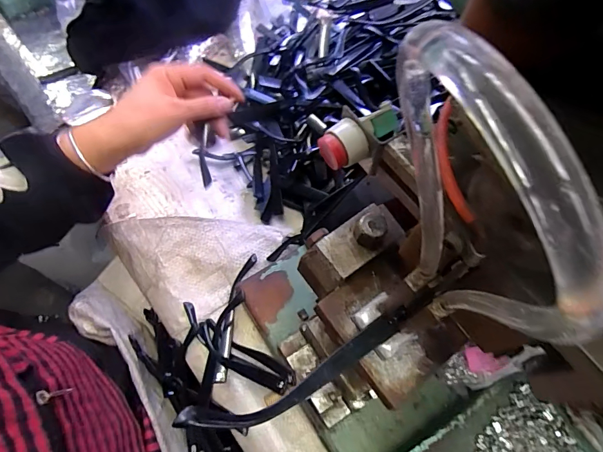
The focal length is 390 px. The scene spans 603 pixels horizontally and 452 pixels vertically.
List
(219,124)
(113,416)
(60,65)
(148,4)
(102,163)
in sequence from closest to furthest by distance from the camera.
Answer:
(113,416) → (102,163) → (219,124) → (148,4) → (60,65)

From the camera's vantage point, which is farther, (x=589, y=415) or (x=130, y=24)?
(x=130, y=24)

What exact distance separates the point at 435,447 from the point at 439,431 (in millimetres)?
13

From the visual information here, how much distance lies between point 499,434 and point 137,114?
456 millimetres

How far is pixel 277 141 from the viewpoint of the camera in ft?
1.66

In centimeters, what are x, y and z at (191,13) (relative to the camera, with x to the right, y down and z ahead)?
(-15.9, -30.6, 55.4)

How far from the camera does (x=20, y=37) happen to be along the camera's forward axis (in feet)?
2.05

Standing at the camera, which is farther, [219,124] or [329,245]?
[219,124]

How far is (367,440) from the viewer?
36.0cm

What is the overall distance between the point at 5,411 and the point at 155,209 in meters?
0.30

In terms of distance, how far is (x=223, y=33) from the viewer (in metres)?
0.64

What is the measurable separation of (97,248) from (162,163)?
52.1cm

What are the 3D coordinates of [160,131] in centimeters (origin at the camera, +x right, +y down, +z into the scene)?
(-14.6, -9.8, 39.8)

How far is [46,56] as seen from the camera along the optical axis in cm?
61.7

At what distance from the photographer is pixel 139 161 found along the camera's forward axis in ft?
1.77

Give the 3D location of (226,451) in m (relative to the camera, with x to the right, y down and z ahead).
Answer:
(-0.083, 0.248, 0.425)

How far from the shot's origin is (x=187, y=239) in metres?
0.46

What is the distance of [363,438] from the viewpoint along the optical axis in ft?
1.18

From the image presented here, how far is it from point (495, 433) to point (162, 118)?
435 mm

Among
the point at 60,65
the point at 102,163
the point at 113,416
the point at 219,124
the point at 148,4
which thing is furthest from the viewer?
the point at 60,65

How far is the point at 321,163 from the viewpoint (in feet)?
1.57

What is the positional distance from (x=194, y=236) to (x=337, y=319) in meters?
0.26

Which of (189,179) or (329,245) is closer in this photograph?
(329,245)
